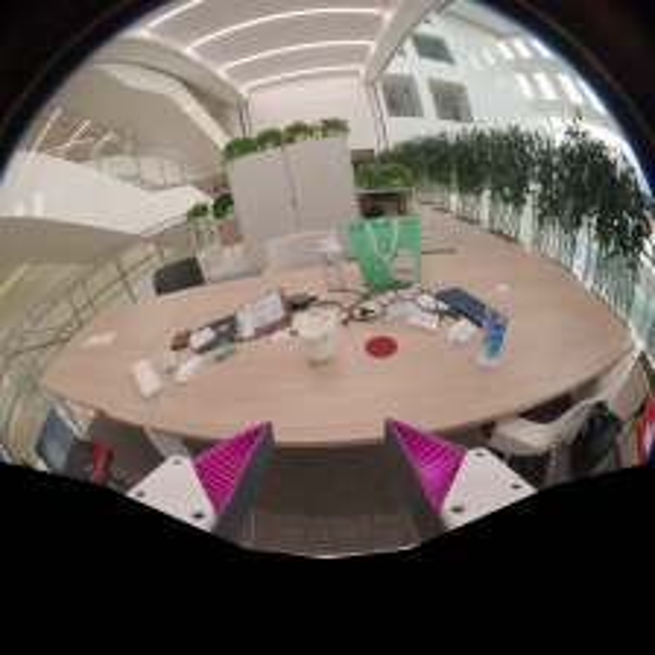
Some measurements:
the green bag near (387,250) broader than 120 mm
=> Yes.
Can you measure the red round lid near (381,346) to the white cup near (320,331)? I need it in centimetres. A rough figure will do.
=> As the crow flies, the red round lid near (381,346) to the white cup near (320,331) is 18 cm.
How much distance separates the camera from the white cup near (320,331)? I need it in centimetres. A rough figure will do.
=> Looking through the camera, the white cup near (320,331) is about 68 cm away.
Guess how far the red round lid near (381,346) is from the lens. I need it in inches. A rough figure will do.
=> Seen from the camera, the red round lid near (381,346) lies at a depth of 28 in.
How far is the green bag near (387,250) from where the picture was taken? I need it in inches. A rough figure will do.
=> From the viewpoint of this photo, the green bag near (387,250) is 36 in away.
